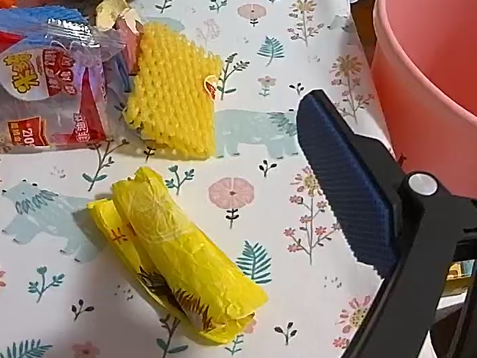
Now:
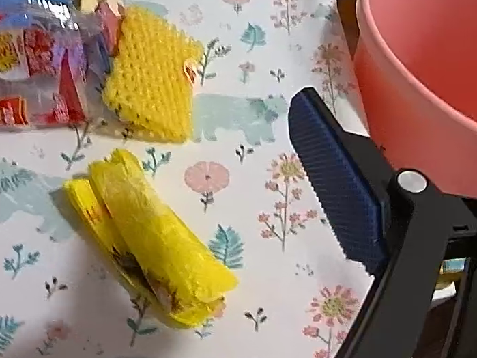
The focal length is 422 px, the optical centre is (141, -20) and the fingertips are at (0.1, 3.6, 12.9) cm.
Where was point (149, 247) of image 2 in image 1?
[178, 266]
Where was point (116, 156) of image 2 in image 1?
[140, 174]
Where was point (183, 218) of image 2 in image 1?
[209, 235]
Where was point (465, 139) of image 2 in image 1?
out of view
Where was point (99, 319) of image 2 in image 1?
[128, 339]
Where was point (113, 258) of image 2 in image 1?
[140, 278]
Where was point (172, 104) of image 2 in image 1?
[195, 120]
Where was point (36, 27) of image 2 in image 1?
[56, 47]
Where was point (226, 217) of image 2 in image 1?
[252, 233]
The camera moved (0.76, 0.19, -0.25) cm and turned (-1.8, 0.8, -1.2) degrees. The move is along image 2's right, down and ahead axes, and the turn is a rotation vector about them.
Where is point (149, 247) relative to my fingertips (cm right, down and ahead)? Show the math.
In image 1: (178, 266)
Lens distortion: too large to triangulate
Depth by eye ≈ 14.9 cm
Right of the camera ≈ 0.3 cm
Down from the camera ≈ 11.0 cm
From the fingertips = (right, down, depth) - fingertips = (0.3, 11.0, 14.9) - (0.1, 3.6, 12.9) = (0.2, 7.4, 2.0) cm
Between the fingers? no
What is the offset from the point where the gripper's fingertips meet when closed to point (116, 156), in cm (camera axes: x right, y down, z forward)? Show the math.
In image 1: (140, 174)
Lens distortion: too large to triangulate
Depth by eye ≈ 19.2 cm
Right of the camera ≈ -1.2 cm
Down from the camera ≈ 8.5 cm
From the fingertips = (right, down, depth) - fingertips = (-1.2, 8.5, 19.2) - (0.1, 3.6, 12.9) = (-1.3, 4.9, 6.3) cm
Between the fingers? no
